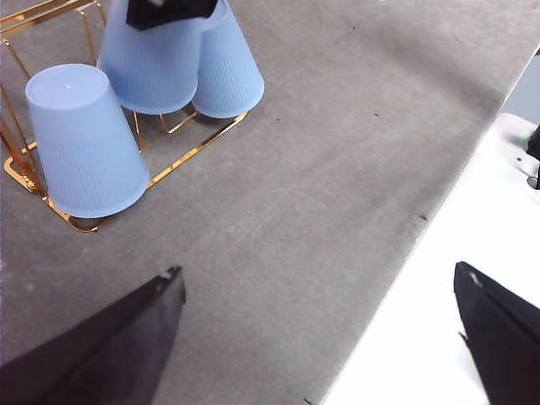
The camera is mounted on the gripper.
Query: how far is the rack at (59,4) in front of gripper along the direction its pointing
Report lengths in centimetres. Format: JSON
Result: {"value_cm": 26.8}
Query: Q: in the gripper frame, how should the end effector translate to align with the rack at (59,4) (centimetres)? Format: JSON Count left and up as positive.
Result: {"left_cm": 20.6, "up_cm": 7.1}
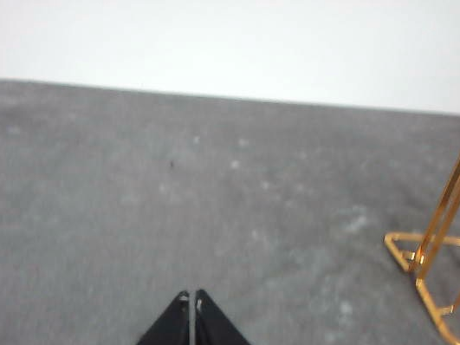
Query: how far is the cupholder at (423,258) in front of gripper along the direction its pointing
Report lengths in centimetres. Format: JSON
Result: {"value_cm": 18.1}
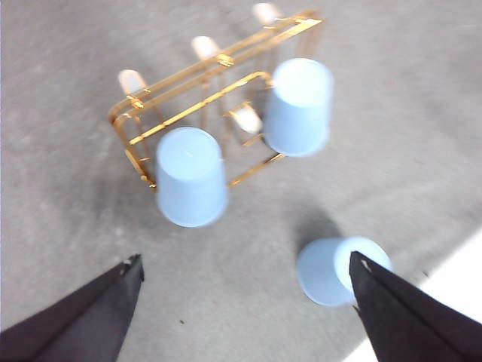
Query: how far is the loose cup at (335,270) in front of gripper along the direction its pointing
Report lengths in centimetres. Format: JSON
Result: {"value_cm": 15.8}
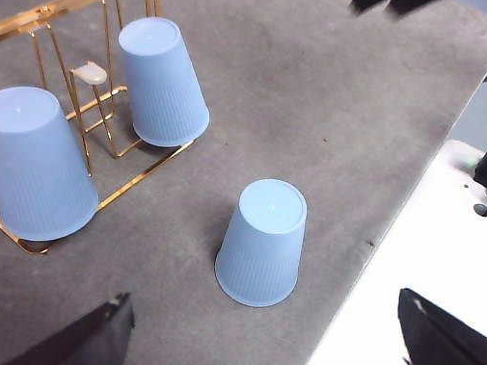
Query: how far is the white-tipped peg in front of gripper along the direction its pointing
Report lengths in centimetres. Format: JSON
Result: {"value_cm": 27.4}
